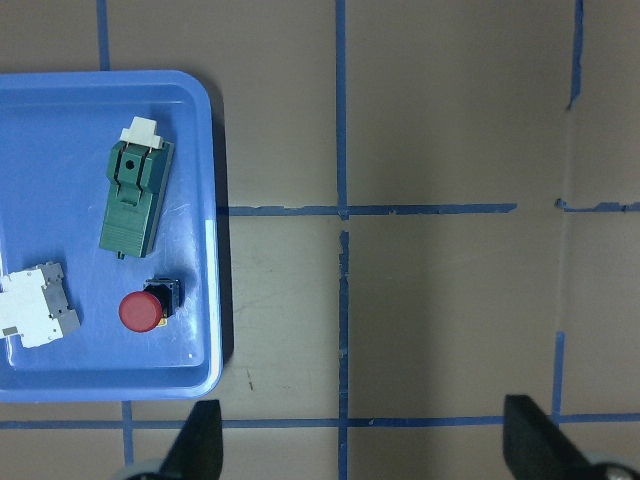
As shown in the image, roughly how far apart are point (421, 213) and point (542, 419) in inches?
14.93

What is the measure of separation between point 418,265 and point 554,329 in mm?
168

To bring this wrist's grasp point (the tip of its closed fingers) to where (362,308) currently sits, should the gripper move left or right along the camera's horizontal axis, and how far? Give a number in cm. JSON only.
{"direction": "right", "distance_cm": 3.1}

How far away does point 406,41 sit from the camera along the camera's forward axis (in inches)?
18.63

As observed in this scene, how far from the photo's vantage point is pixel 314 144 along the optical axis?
48.4 cm

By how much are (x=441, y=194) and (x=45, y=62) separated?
42.9cm

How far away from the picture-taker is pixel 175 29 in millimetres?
468

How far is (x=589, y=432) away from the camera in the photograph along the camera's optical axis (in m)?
0.526

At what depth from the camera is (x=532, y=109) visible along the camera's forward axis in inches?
19.02

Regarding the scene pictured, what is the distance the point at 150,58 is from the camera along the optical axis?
1.545 feet

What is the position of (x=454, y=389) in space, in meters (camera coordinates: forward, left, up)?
(0.517, -0.147, -0.165)

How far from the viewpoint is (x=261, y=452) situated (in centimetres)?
52.2

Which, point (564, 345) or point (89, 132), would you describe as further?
point (564, 345)

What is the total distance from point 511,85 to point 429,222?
0.164 meters

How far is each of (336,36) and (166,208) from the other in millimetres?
249

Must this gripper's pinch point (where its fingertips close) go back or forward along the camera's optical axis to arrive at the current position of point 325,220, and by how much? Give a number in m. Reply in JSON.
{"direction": "forward", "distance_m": 0.333}

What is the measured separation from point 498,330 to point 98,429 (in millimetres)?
457

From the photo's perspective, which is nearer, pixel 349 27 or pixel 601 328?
pixel 349 27

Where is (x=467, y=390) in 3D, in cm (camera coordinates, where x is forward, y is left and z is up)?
(51.8, -16.1, -16.6)

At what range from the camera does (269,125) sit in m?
0.481

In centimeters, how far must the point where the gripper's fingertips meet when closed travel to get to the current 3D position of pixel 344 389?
37.1

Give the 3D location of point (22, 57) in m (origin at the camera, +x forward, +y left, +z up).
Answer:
(0.469, 0.305, 0.188)

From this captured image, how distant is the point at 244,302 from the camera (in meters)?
0.502

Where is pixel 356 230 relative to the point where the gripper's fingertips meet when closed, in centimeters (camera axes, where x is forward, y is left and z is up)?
(33.5, -2.4, 7.0)

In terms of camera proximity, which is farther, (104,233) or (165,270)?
(165,270)
